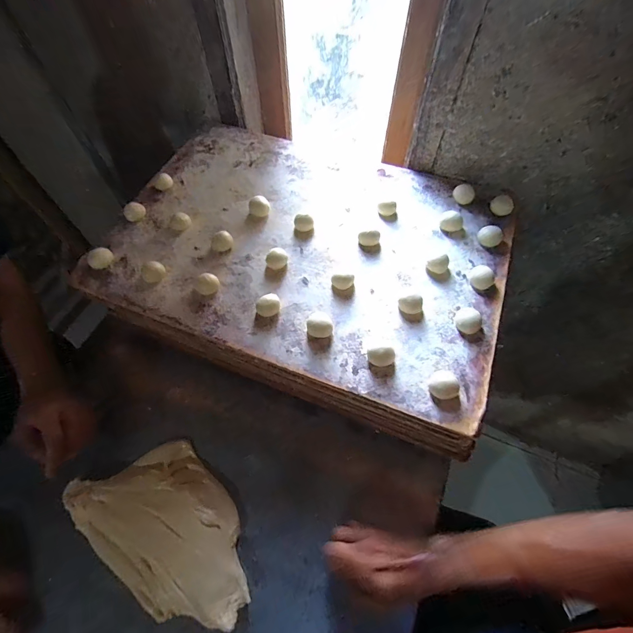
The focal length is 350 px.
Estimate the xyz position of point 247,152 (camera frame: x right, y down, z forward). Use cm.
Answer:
(-13.2, -31.4, 66.2)

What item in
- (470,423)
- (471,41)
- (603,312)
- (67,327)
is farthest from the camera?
(603,312)

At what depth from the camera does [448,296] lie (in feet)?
1.61

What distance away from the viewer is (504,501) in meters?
1.36

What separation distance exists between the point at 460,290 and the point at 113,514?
55.7 centimetres

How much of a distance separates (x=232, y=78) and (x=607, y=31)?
22.21 inches

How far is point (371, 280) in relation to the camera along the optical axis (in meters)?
0.51

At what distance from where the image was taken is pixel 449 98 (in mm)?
521

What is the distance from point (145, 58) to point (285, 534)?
86.4 centimetres

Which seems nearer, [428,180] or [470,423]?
[470,423]

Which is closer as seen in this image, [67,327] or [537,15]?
[537,15]

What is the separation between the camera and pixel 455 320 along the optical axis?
46.5cm

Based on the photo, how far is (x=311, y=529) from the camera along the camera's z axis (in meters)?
0.47

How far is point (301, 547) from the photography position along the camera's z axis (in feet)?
1.51

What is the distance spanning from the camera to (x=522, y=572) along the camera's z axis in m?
0.35

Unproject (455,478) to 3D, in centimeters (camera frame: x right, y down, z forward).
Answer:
(58.0, 67.7, 144.1)

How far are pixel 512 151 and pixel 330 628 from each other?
0.71 metres

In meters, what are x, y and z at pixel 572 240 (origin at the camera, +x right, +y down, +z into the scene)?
(0.470, -0.139, 0.636)

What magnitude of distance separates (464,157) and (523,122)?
9.4 cm

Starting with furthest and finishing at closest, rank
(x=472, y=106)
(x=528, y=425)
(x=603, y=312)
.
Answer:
(x=528, y=425), (x=603, y=312), (x=472, y=106)

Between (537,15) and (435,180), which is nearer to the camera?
(537,15)

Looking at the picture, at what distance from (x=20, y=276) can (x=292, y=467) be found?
21.30 inches

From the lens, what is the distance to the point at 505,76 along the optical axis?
1.561 ft
